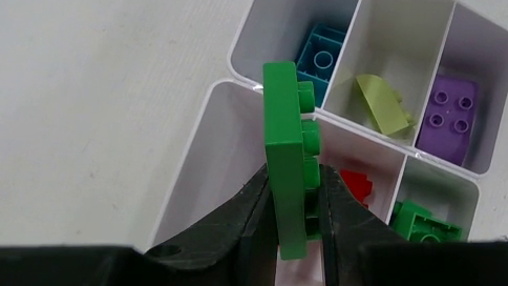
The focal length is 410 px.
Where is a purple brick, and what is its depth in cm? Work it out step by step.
Pixel: (444, 135)
Endpoints: (425, 111), (471, 125)
Size in the image = √((471 − 425)² + (125 − 111)²) = 48 px
Physical size ≈ 3.0 cm
Depth = focal length × physical size ÷ size in the image = 410 × 3.0 ÷ 48 = 25.6 cm
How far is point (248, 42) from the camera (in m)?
0.208
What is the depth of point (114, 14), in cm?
36.5
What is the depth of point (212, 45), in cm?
34.8
